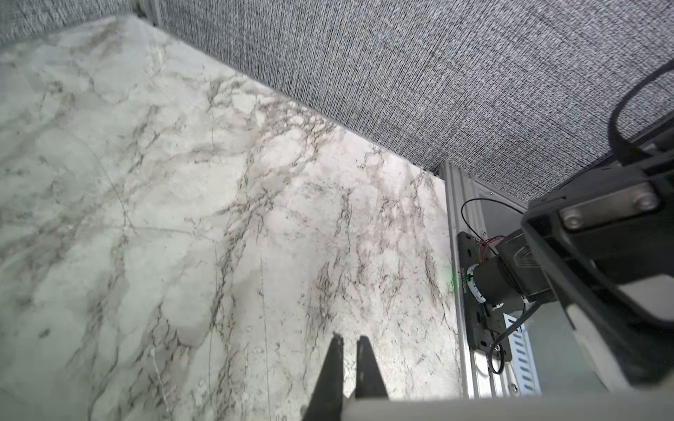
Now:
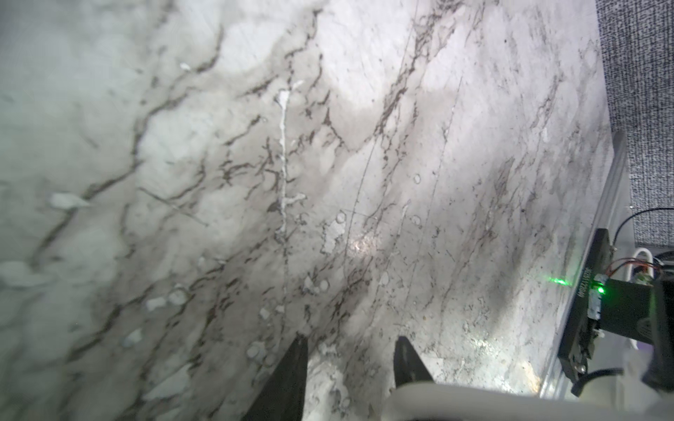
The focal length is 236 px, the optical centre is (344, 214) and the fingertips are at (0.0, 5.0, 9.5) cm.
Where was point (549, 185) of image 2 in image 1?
[376, 250]
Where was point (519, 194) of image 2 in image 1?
[346, 276]
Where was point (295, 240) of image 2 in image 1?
[176, 410]
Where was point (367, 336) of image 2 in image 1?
out of view
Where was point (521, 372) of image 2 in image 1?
[425, 387]
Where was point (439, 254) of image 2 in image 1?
[285, 356]
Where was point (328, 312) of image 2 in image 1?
out of view
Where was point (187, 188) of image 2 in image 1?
out of view
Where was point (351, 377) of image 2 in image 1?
out of view
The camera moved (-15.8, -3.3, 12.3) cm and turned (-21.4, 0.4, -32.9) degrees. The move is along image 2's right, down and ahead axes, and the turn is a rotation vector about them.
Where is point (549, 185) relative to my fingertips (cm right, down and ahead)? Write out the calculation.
Same point in image 1: (376, 250)
Lens distortion: small
Corrected for the turn = (376, 250) rotated by (21.4, -0.4, 32.9) degrees = (375, 177)
Shift in x = 375 - 549 = -174 px
Pixels from centre = 375 - 344 = 31 px
Depth = (focal length * move right - pixels from centre * move ahead) / shift = (236 * (-15.8) - 31 * 12.3) / (-174) = (-3728.8 - 381.3) / (-174) = -4110.1 / (-174) = 23.6 cm
Right of the camera ≈ 20.5 cm
Down from the camera ≈ -2.7 cm
Offset = (right, down, depth) - fingertips = (20.5, -2.7, 23.6) - (0.0, 5.0, 9.5) = (20.5, -7.7, 14.1) cm
Between the fingers? no
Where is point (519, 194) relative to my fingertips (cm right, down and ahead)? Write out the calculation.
Same point in image 1: (346, 276)
Lens distortion: small
Corrected for the turn = (346, 276) rotated by (21.4, -0.4, 32.9) degrees = (336, 182)
Shift in x = 336 - 519 = -183 px
Pixels from centre = 336 - 344 = -8 px
Depth = (focal length * move right - pixels from centre * move ahead) / shift = (236 * (-15.8) - (-8) * 12.3) / (-183) = (-3728.8 - (-98.4)) / (-183) = -3630.4 / (-183) = 19.8 cm
Right of the camera = (x - centre x) * depth / focal length = (519 - 344) * 19.8 / 236 = 14.7 cm
Down from the camera = (y - centre y) * depth / focal length = (194 - 214) * 19.8 / 236 = -1.7 cm
Offset = (right, down, depth) - fingertips = (14.7, -1.7, 19.8) - (0.0, 5.0, 9.5) = (14.7, -6.7, 10.3) cm
Between the fingers? no
